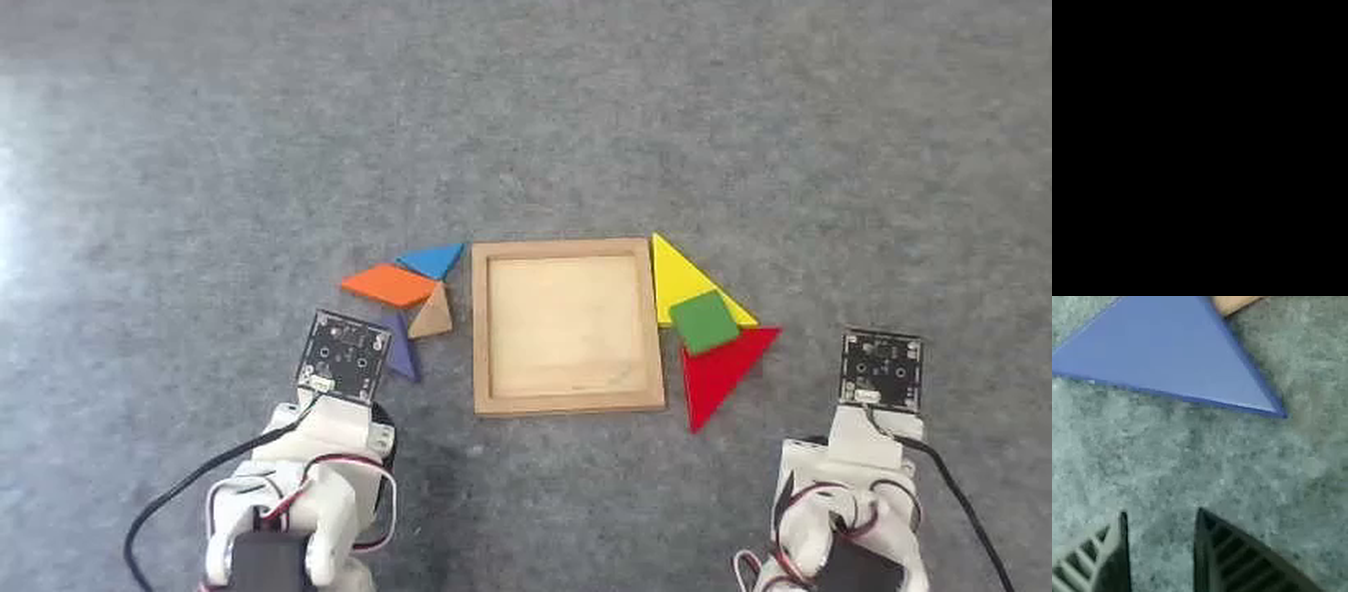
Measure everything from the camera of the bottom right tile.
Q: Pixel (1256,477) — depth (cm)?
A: Approximately 15.4 cm.
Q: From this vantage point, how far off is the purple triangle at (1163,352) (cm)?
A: Approximately 15.4 cm.
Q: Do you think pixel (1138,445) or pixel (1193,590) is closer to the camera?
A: Pixel (1193,590).
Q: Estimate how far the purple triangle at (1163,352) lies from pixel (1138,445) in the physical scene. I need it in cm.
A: Approximately 2.5 cm.
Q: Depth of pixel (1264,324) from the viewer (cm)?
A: Approximately 16.3 cm.
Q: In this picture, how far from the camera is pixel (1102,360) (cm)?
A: Approximately 15.7 cm.
